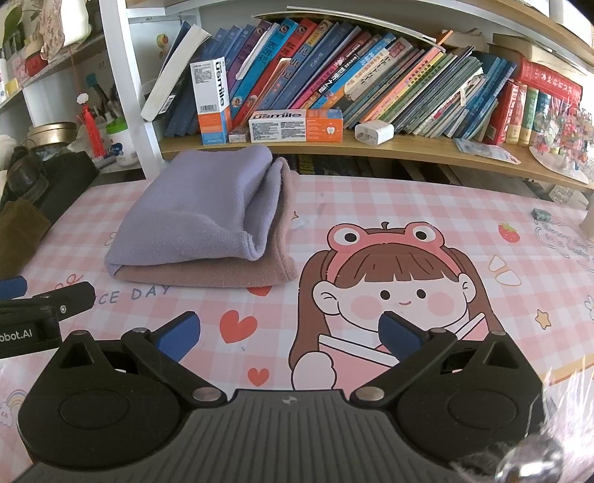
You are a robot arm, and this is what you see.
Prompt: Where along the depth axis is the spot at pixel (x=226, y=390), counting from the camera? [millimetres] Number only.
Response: 192

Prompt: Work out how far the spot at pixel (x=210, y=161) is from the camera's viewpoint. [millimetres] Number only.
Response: 358

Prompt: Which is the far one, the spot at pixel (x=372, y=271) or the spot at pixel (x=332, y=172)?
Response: spot at pixel (x=332, y=172)

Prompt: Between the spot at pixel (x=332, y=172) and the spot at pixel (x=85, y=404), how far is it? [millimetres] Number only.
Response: 549

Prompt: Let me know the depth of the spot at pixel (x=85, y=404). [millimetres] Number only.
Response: 40

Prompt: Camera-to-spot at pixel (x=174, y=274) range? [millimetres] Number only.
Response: 256

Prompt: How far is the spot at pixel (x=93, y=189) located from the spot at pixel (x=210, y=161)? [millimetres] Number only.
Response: 318

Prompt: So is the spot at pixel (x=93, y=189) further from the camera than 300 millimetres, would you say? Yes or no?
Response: yes

